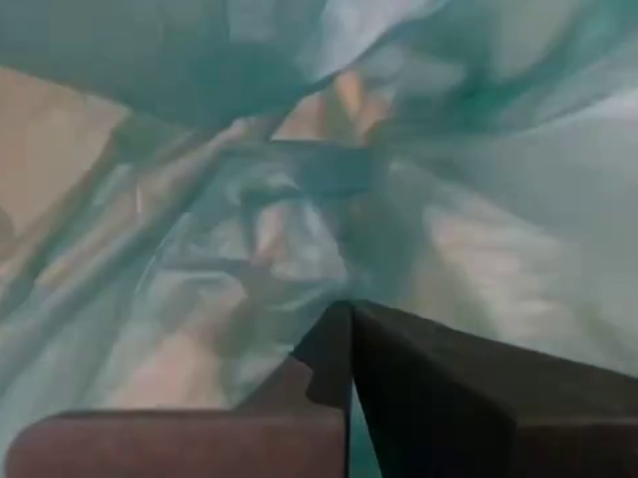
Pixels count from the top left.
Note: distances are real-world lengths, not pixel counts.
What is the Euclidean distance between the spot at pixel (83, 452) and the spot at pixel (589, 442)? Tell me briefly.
4.1 cm or so.

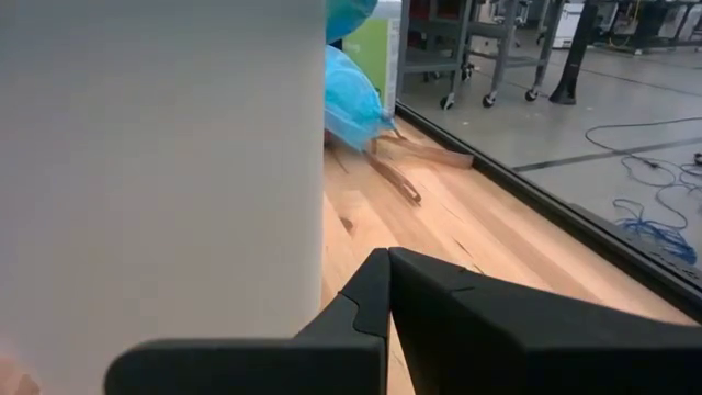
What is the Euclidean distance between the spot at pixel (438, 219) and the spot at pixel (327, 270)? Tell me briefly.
14.9 cm or so.

